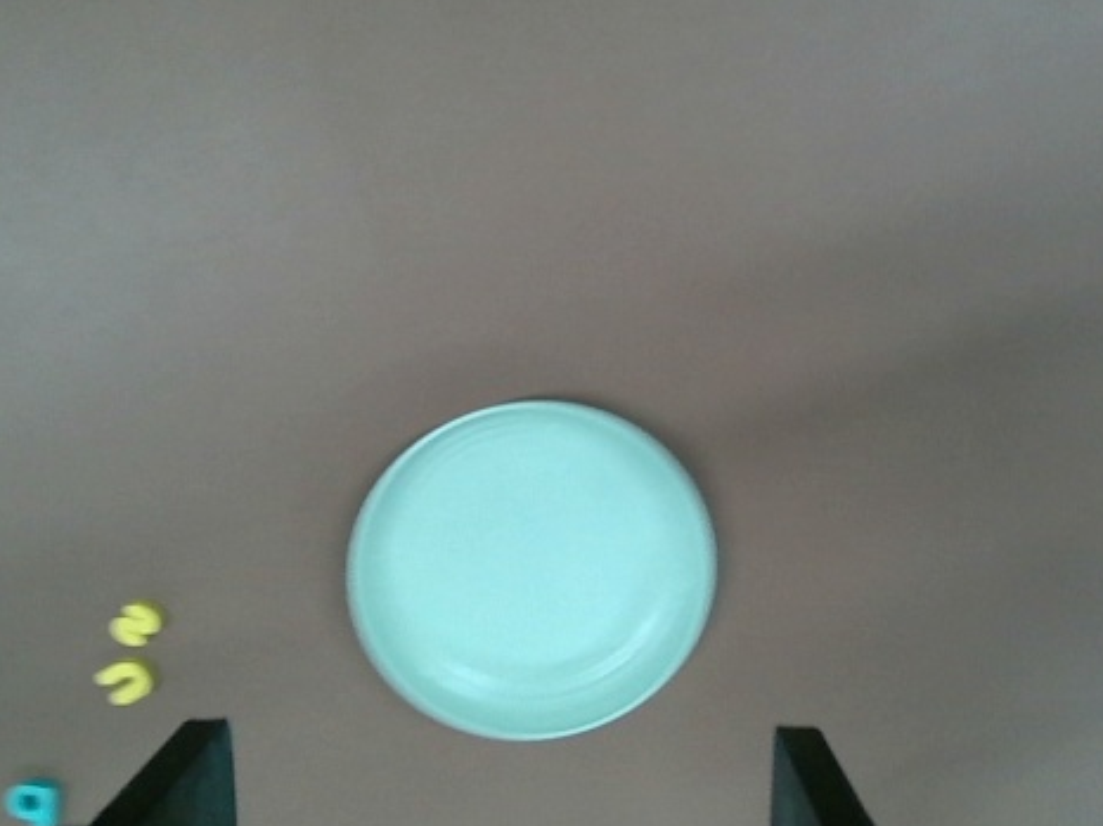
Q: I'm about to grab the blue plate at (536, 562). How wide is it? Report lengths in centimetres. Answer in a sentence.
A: Edge to edge, the blue plate at (536, 562) spans 20.2 centimetres.
